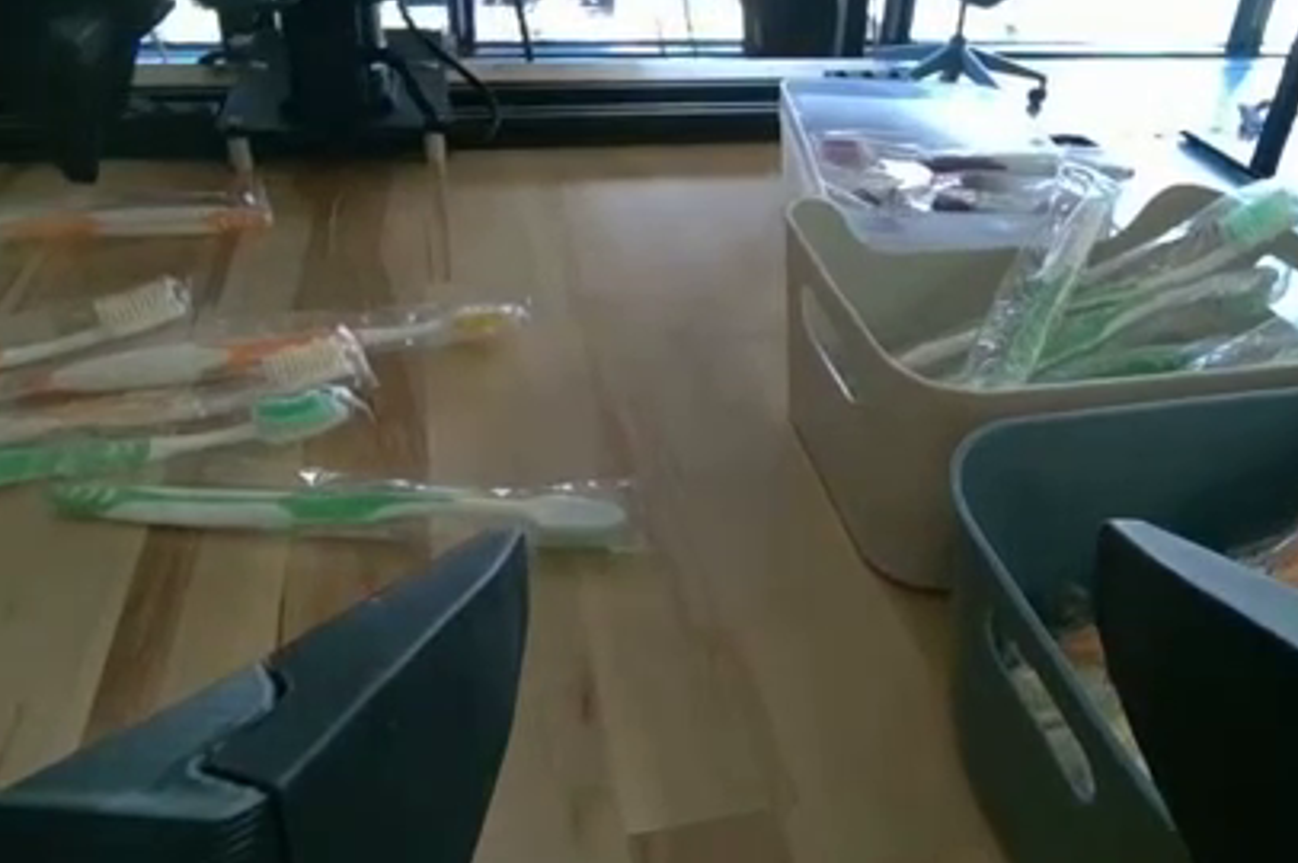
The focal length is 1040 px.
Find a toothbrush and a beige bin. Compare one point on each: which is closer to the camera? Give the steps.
Toothbrush: at (573, 516), depth ≈ 33.8 cm
Beige bin: at (880, 420), depth ≈ 30.2 cm
Comparison: 30.2 < 33.8
Answer: beige bin
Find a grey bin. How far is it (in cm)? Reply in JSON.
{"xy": [1213, 465], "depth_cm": 29.4}
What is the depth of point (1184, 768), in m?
0.090
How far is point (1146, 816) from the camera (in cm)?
18.1
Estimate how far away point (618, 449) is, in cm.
38.2
